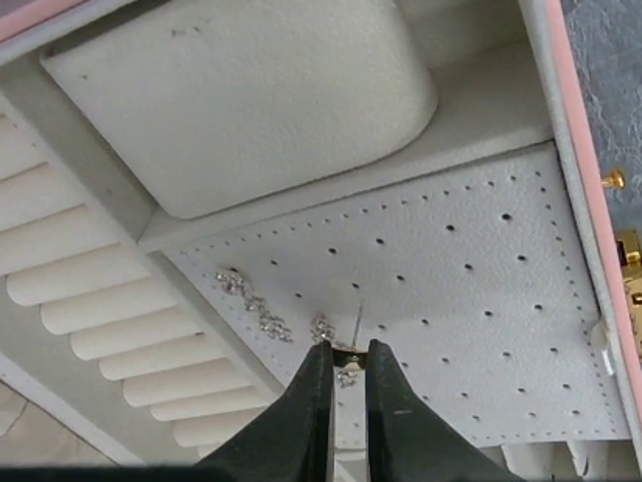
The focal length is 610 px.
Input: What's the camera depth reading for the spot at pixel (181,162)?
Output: 132 mm
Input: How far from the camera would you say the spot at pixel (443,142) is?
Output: 118 mm
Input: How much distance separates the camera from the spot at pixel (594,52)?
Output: 174 mm
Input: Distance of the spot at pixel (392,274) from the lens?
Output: 142 mm
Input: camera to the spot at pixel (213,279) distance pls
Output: 158 mm
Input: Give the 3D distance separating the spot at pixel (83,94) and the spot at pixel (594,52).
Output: 138 mm
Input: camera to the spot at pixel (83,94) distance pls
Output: 124 mm
